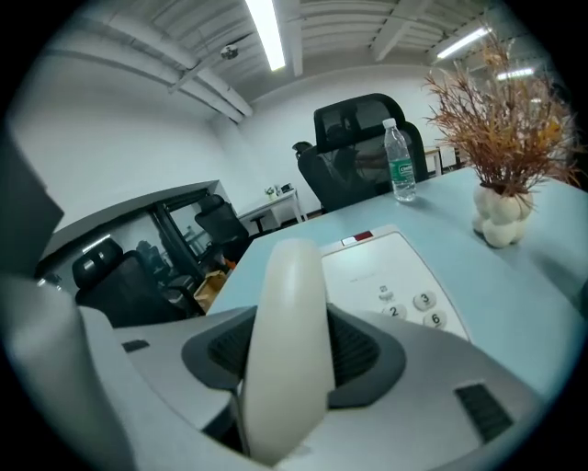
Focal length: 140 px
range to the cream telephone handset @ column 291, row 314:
8.7 centimetres.
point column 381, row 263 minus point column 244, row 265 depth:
-25.3 centimetres.
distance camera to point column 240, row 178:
262.0 centimetres.
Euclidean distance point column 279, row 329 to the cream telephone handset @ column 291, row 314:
1.3 centimetres.
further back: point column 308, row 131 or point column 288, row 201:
Point column 308, row 131.
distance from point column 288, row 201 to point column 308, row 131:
161.5 centimetres.
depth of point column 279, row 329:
7.9 centimetres.
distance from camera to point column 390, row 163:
31.5 centimetres.
